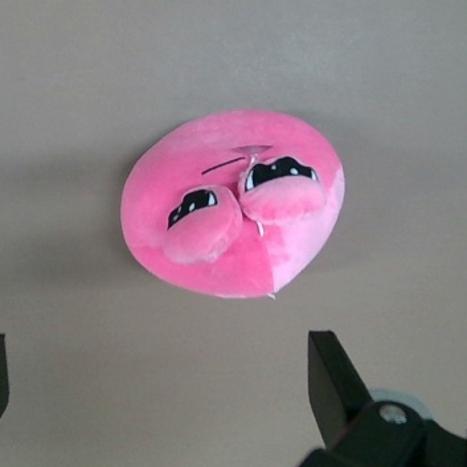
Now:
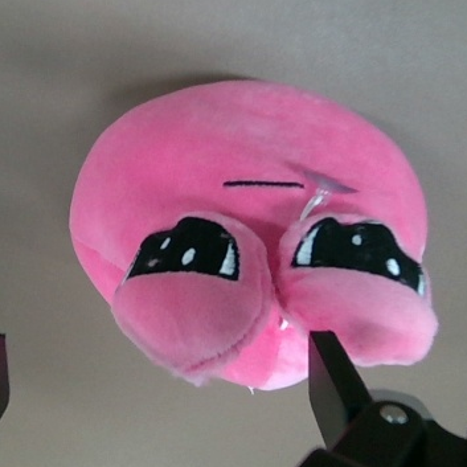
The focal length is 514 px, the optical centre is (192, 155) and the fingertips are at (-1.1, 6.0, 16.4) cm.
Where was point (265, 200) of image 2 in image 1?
[226, 172]
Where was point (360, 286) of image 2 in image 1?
[277, 184]
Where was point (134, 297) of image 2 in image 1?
[172, 236]
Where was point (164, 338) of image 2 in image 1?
[191, 243]
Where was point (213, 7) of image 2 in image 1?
[163, 84]
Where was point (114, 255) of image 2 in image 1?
[157, 240]
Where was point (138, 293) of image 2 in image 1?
[173, 233]
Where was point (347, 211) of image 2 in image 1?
[268, 158]
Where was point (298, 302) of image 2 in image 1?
[252, 205]
